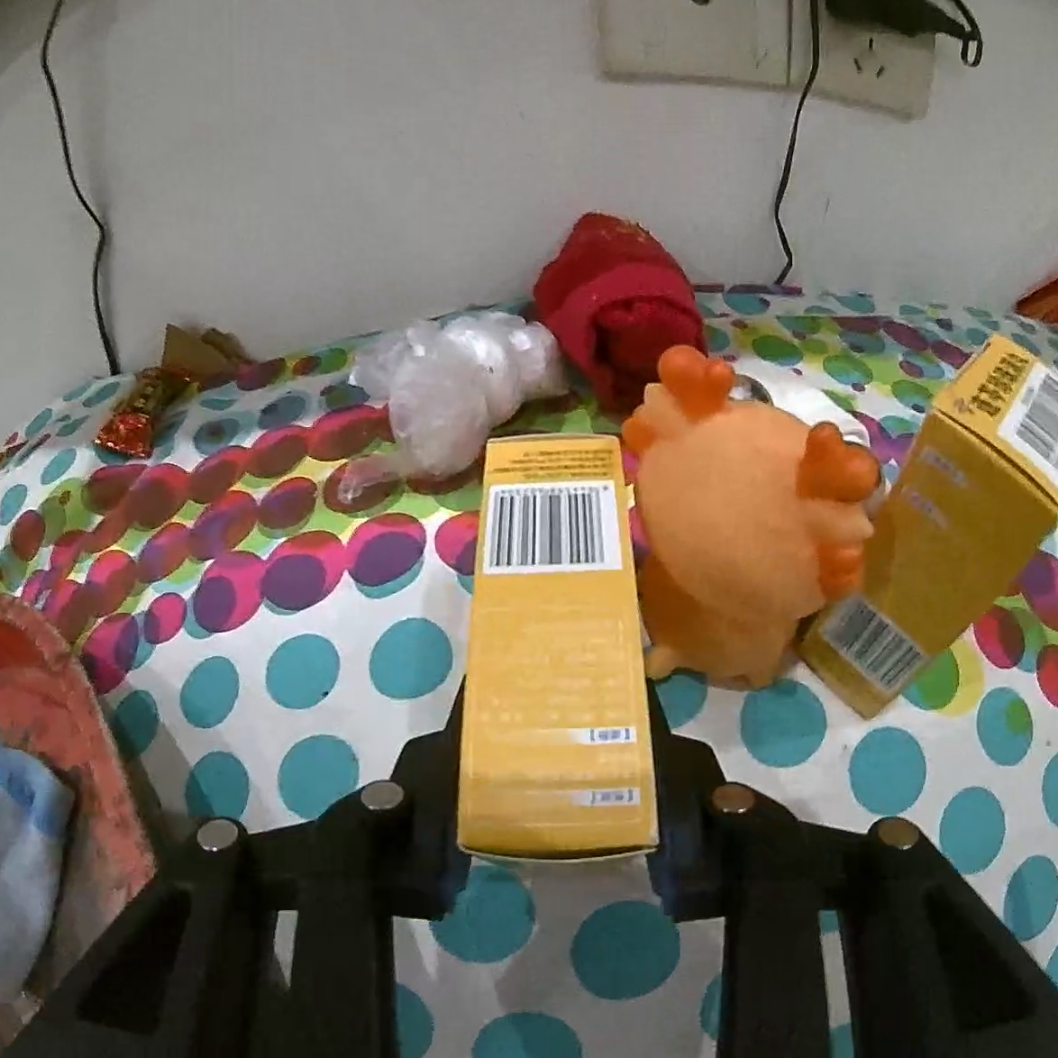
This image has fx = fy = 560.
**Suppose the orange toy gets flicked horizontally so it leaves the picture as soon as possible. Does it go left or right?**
right

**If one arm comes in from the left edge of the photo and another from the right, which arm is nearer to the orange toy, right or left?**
right

